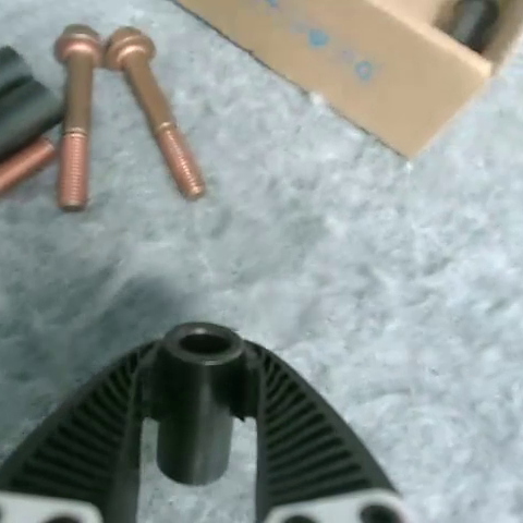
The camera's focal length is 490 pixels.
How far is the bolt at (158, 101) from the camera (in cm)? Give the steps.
Actual span ≈ 6.7 cm
Opposite edges: (116, 31), (202, 175)
Span in pixels = √((202 − 116)² + (175 − 31)²) = 168 px
Distance = focal length × actual span ÷ span in pixels = 490 × 6.7 ÷ 168 = 19.5 cm
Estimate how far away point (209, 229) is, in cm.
18.0
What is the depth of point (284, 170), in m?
0.197
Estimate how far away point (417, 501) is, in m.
0.155
